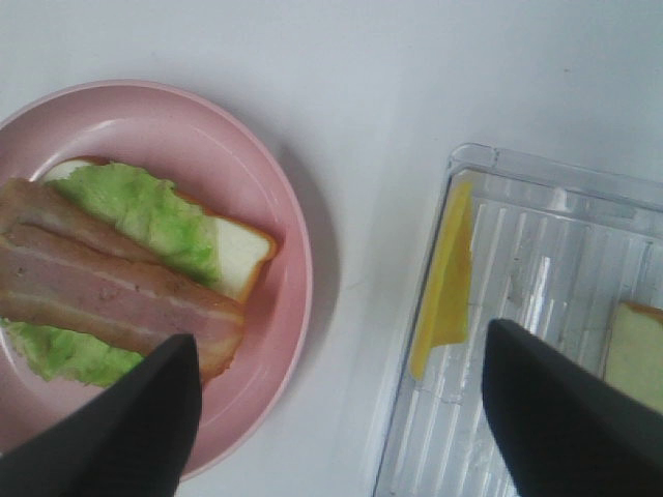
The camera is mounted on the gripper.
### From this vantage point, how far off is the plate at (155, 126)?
285 mm

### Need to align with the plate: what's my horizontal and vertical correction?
Left: 92 mm, up: 23 mm

